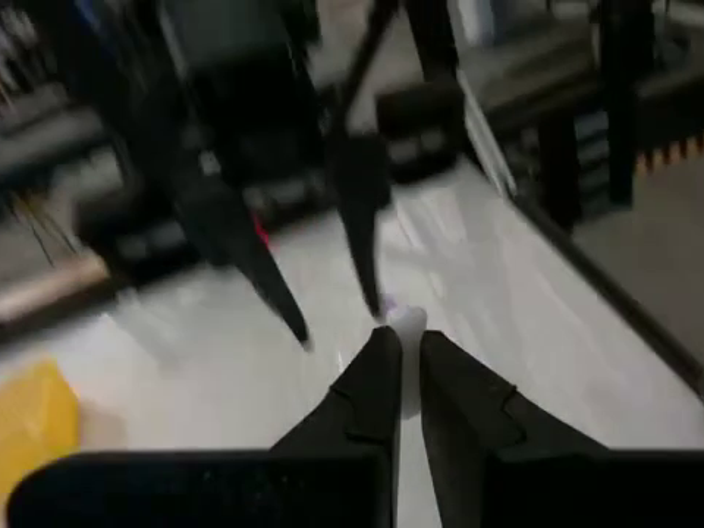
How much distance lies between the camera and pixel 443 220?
20.33 inches

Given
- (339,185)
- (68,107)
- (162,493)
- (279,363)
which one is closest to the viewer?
(162,493)

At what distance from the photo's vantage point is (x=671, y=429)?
28.2 cm

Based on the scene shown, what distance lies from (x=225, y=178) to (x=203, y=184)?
1.0 cm

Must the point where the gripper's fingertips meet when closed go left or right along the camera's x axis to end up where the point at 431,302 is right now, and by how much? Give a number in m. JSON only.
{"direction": "right", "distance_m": 0.060}

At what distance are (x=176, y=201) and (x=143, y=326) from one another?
1.349ft

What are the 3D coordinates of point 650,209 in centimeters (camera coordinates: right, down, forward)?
(97.7, -18.0, 151.5)

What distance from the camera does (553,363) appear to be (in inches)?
13.53

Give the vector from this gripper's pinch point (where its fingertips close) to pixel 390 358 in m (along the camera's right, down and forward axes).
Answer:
(-0.006, -0.002, -0.021)

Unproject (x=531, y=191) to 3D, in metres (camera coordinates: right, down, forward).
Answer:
(0.247, -0.100, 0.644)

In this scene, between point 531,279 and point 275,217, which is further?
point 275,217

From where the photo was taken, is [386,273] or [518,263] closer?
[518,263]

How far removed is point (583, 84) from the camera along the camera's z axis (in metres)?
0.605

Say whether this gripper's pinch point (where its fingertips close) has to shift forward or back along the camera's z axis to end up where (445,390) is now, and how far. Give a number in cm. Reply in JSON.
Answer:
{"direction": "back", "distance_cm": 3.3}

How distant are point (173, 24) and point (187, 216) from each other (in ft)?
0.248

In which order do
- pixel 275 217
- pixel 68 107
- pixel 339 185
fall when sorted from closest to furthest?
pixel 339 185
pixel 275 217
pixel 68 107

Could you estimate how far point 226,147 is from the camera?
0.715ft

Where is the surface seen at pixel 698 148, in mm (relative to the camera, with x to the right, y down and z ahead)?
(1247, -414, 1655)

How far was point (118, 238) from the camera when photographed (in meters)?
0.222

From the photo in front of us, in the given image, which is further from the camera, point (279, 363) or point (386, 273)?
point (386, 273)

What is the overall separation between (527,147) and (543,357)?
1.158 feet

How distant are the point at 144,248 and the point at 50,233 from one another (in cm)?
103.3

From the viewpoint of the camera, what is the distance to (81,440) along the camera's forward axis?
461 millimetres

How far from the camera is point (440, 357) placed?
0.088 meters

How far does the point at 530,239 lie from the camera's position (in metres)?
0.448

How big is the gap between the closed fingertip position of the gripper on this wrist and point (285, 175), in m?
0.138

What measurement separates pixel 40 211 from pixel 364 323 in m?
0.941
